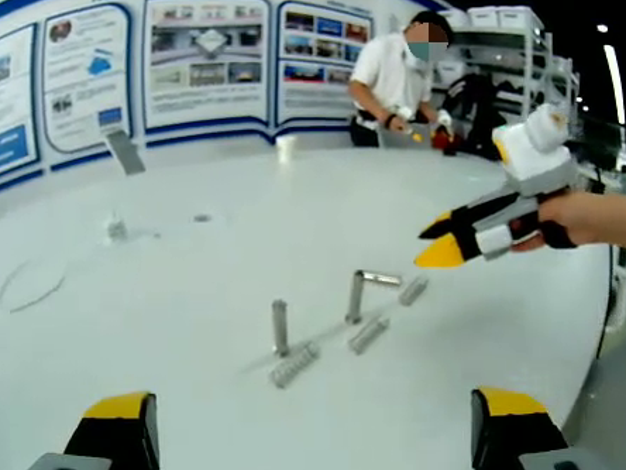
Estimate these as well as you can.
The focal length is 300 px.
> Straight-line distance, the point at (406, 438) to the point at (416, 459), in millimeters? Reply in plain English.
Approximately 20 millimetres.
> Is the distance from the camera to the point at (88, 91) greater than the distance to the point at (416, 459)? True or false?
True
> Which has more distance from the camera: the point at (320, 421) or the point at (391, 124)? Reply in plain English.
The point at (391, 124), it's more distant.
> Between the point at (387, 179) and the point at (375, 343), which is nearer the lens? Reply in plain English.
Pretty sure it's the point at (375, 343).
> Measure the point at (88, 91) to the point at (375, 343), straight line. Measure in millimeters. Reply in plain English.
The distance is about 2291 millimetres.
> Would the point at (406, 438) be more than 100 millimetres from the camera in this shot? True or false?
True
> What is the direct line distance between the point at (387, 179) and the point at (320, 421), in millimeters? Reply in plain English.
Straight line: 761 millimetres.
